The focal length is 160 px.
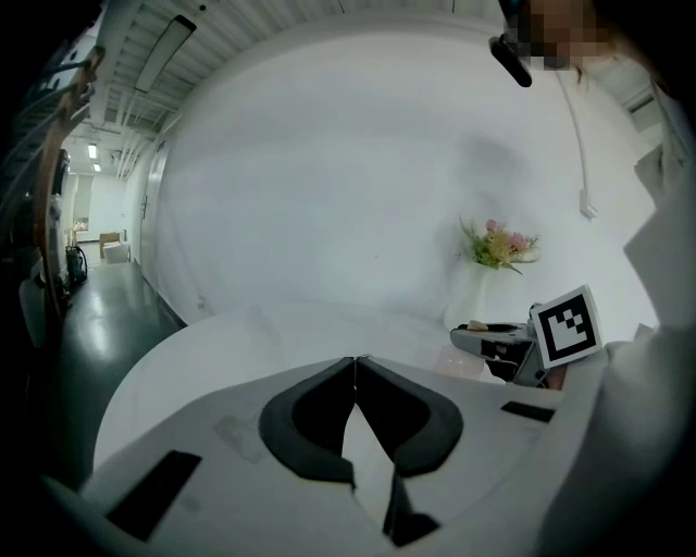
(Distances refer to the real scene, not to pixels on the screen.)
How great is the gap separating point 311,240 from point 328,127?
425 mm

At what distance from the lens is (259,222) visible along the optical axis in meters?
0.602

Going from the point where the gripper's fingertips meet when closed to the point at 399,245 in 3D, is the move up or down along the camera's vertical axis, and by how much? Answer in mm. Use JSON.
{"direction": "up", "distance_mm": 150}

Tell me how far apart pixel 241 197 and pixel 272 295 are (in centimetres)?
46.3

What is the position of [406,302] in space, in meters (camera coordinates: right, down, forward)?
(0.172, 0.078, 0.490)

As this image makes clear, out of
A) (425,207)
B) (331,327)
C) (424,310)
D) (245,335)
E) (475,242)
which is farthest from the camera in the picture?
(424,310)

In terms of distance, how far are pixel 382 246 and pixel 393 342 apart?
28.5 cm

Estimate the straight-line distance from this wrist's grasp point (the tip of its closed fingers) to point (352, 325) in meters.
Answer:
0.245

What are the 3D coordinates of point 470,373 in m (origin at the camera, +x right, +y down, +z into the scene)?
(0.182, 0.146, 0.196)

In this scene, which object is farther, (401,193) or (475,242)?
(401,193)

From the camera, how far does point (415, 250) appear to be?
460 millimetres

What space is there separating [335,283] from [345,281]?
3.6 cm

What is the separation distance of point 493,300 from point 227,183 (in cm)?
119.2

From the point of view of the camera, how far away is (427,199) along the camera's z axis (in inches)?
16.84

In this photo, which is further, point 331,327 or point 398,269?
point 398,269

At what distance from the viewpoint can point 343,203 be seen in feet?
1.637

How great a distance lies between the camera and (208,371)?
14.4 cm

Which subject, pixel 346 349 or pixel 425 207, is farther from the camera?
pixel 425 207

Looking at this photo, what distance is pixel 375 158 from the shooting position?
17.63 inches

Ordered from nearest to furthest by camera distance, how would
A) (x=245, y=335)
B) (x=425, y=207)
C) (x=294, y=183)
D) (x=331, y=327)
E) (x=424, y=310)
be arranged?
(x=245, y=335)
(x=331, y=327)
(x=425, y=207)
(x=424, y=310)
(x=294, y=183)

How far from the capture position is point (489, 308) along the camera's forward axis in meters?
0.414

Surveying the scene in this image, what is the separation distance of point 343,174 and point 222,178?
0.675m

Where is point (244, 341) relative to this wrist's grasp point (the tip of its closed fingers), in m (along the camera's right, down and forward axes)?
(-0.170, 0.043, 0.106)

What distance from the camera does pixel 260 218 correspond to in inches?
23.54

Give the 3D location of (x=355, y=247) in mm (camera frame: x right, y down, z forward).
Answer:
(15, -95, 510)

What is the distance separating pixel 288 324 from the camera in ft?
0.971

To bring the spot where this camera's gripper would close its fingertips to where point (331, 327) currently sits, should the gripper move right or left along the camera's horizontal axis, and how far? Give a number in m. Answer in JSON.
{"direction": "left", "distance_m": 0.047}
